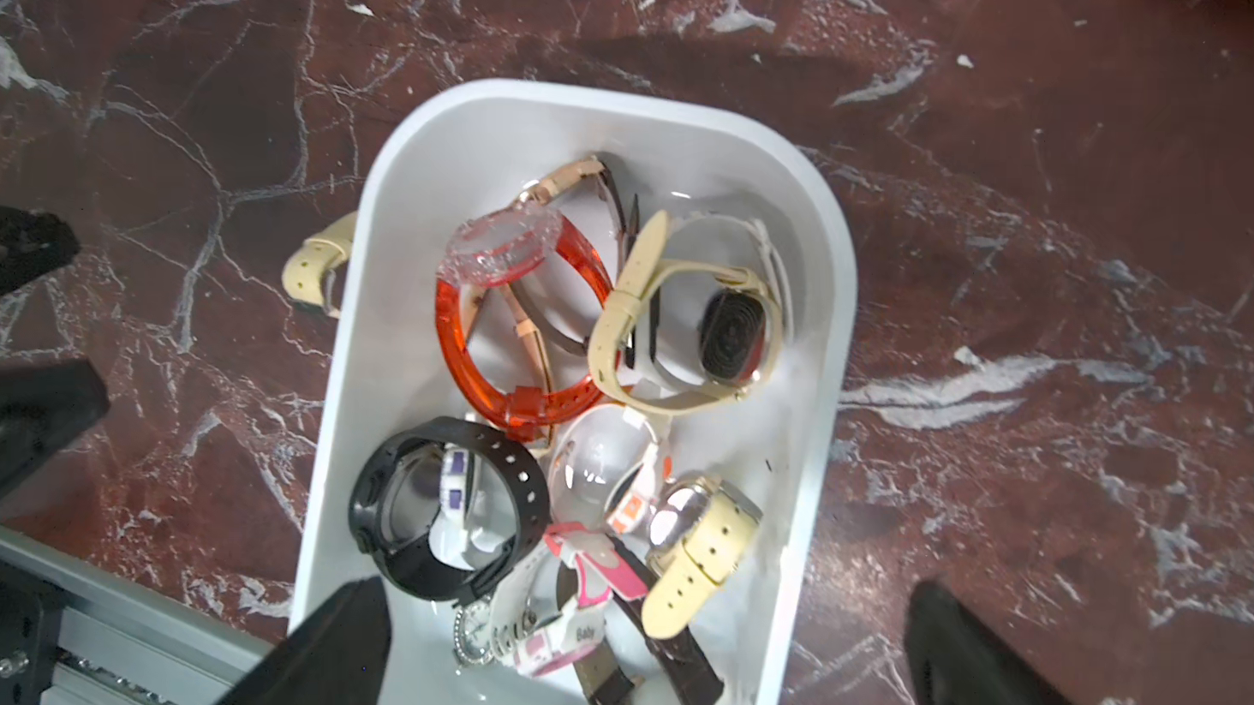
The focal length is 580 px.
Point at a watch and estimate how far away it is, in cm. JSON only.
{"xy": [402, 555], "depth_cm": 22.7}
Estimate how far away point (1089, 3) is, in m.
0.20
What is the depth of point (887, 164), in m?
0.22
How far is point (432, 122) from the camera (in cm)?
19.3
